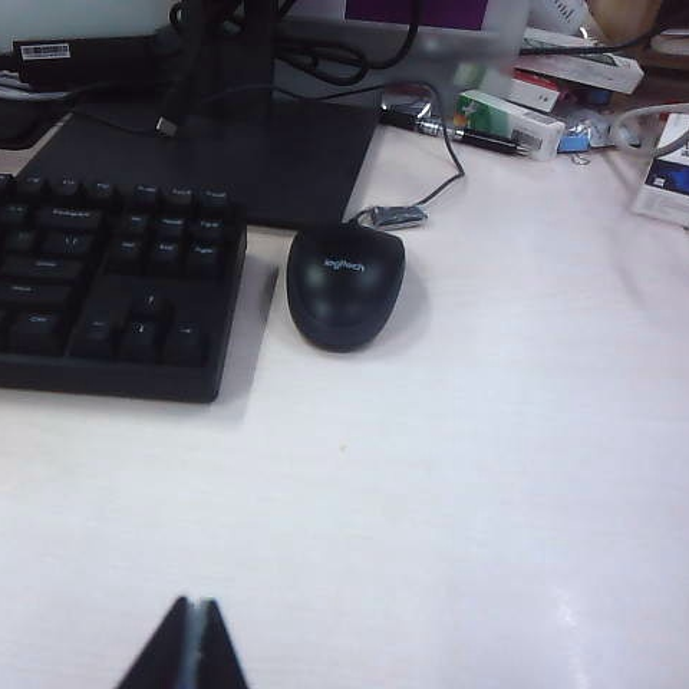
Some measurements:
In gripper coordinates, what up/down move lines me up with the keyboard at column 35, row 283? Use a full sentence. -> The gripper's vertical error to the keyboard at column 35, row 283, expressed in its own frame, is 0.045 m down.
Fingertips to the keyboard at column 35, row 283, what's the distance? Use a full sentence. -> The straight-line distance between the gripper tips and the keyboard at column 35, row 283 is 0.246 m.
